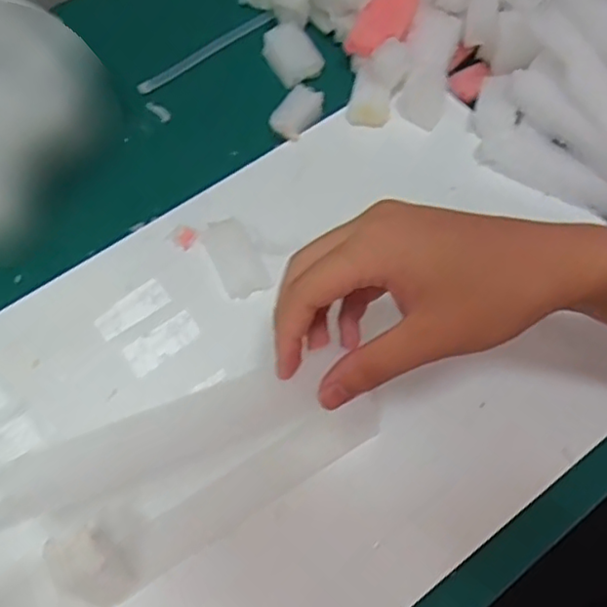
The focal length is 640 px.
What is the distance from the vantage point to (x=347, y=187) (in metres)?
0.471

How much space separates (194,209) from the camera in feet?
1.498

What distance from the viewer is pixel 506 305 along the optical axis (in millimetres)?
265

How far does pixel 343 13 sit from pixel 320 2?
0.026m

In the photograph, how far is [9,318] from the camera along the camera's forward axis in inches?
16.82

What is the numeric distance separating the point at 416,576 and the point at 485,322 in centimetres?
16.2

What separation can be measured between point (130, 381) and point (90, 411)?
0.098 feet

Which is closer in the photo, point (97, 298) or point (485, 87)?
point (97, 298)

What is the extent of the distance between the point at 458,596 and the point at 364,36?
1.325ft

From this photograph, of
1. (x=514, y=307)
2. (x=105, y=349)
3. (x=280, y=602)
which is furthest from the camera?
(x=105, y=349)

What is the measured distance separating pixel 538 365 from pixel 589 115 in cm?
17.7

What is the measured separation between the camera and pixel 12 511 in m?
0.269

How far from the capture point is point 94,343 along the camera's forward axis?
41.8 cm

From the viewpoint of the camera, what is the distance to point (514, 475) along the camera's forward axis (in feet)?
1.198

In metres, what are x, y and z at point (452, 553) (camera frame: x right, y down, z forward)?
(0.082, 0.138, 0.351)

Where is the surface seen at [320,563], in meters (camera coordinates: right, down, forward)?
(0.009, 0.142, 0.347)

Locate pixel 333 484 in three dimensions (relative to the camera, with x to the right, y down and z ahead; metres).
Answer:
(0.017, 0.102, 0.359)

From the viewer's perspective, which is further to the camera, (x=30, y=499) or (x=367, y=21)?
(x=367, y=21)

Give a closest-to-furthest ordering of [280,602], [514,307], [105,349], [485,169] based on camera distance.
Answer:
[514,307] → [280,602] → [105,349] → [485,169]

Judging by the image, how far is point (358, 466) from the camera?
0.364 meters

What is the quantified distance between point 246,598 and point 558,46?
40.4 cm

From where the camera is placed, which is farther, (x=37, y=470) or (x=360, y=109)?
(x=360, y=109)

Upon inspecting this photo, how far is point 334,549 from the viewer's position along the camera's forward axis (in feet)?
1.148
